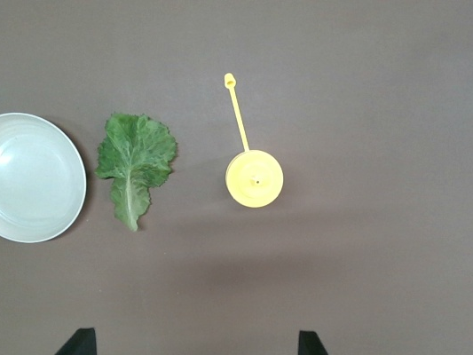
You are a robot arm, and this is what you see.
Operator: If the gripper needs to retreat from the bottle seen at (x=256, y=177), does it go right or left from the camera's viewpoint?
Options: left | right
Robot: left
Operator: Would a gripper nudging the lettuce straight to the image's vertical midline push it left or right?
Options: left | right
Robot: right
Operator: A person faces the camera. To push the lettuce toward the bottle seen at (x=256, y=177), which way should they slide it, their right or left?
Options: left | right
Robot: left
